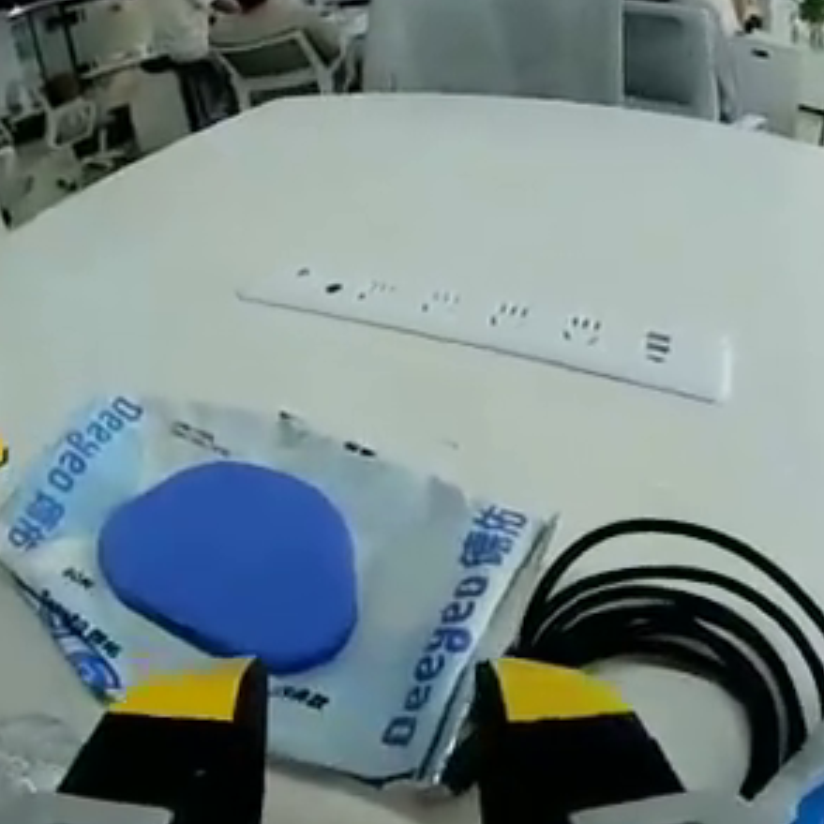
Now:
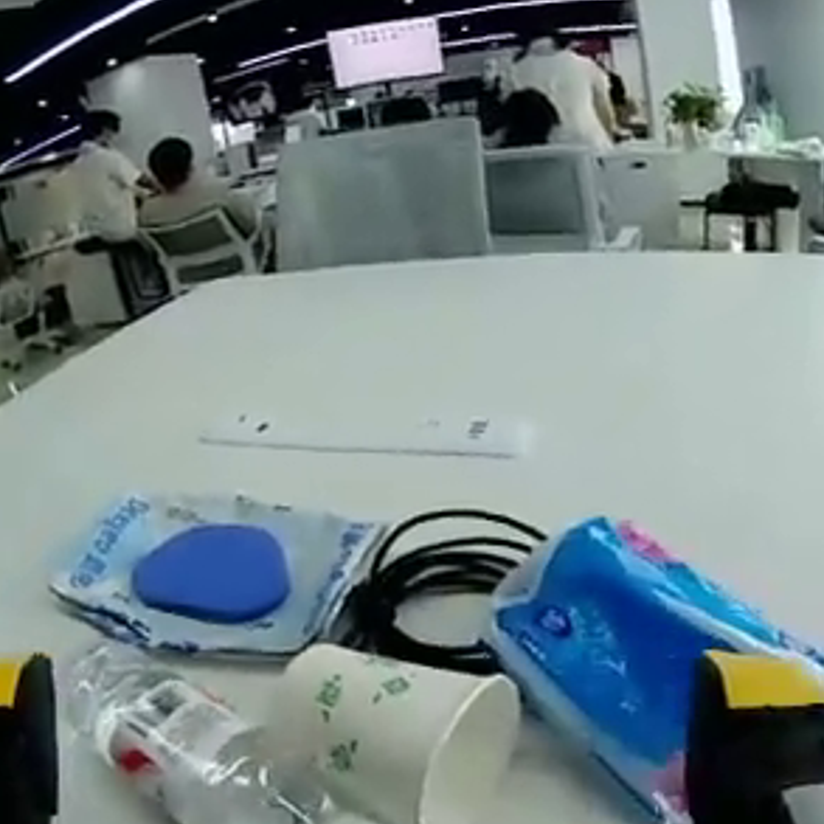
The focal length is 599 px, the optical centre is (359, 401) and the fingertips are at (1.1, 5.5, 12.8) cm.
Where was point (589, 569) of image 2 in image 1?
out of view
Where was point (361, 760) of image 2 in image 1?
out of view
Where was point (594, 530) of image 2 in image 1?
out of view
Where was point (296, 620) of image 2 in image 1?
[373, 702]
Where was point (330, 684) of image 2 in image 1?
out of view
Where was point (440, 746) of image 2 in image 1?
out of view
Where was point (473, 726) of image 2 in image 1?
out of view
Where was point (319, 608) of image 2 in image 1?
[424, 690]
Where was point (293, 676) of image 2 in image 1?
out of view
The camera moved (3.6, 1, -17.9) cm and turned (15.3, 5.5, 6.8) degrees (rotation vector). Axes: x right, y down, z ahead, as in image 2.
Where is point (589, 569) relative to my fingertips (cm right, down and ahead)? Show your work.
In image 1: out of view, so can't triangulate
Depth by eye ≈ 23.2 cm
Right of the camera ≈ 9.6 cm
Down from the camera ≈ 7.1 cm
Offset = (right, down, depth) - fingertips = (9.6, 7.1, 23.2) - (1.1, 5.5, 12.8) = (8.5, 1.6, 10.4) cm
Would the fingertips close on that exact spot? no
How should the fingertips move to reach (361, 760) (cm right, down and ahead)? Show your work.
In image 1: out of view, so can't triangulate
Depth by eye ≈ 19.0 cm
Right of the camera ≈ 0.0 cm
Down from the camera ≈ 13.1 cm
Offset = (right, down, depth) - fingertips = (0.0, 13.1, 19.0) - (1.1, 5.5, 12.8) = (-1.1, 7.6, 6.2) cm
Would the fingertips close on that exact spot? no
